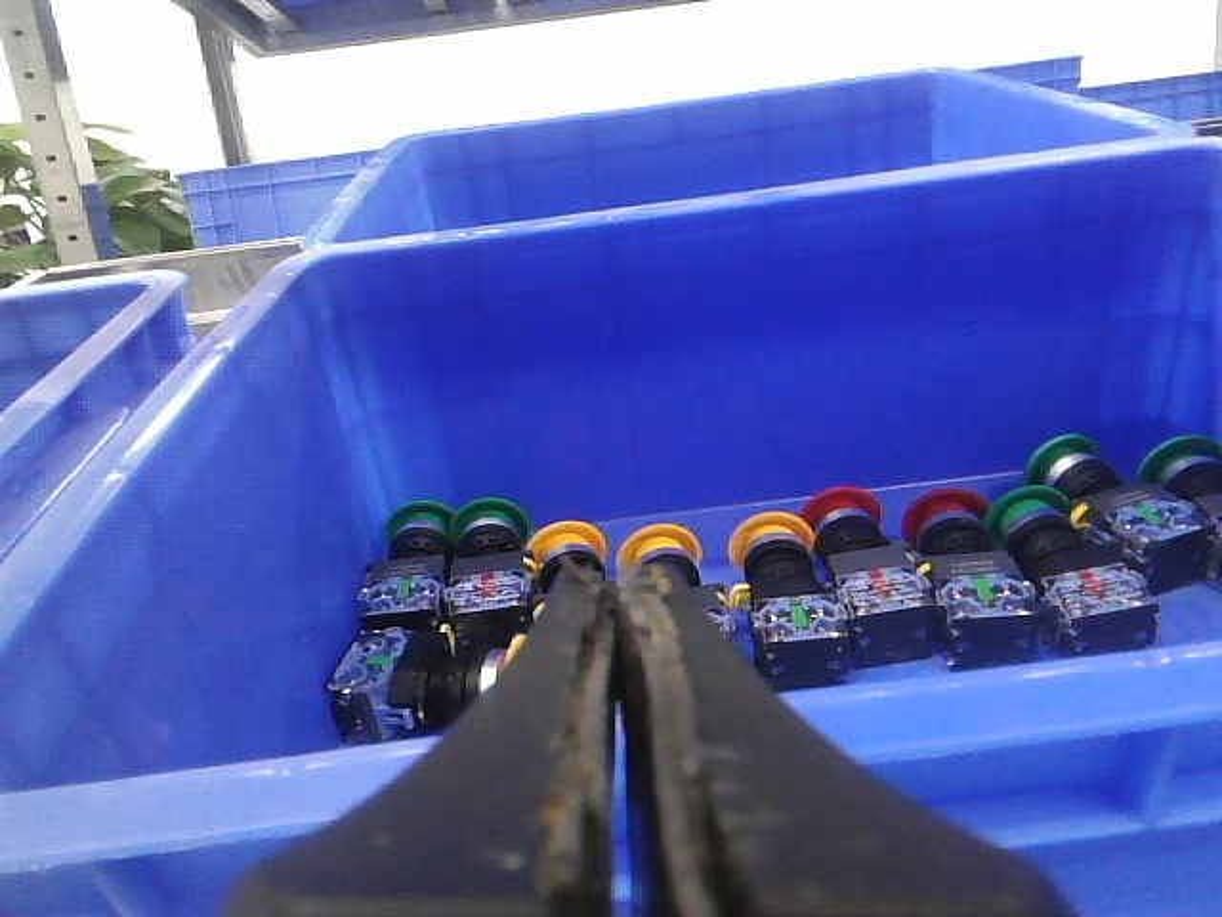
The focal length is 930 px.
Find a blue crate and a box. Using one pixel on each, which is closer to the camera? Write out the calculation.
Blue crate: at (506, 172), depth: about 72.7 cm
Box: at (111, 354), depth: about 33.9 cm
Depths: 33.9 < 72.7
Answer: box
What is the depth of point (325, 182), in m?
1.428
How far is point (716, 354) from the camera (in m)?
0.446
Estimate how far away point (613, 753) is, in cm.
9.8
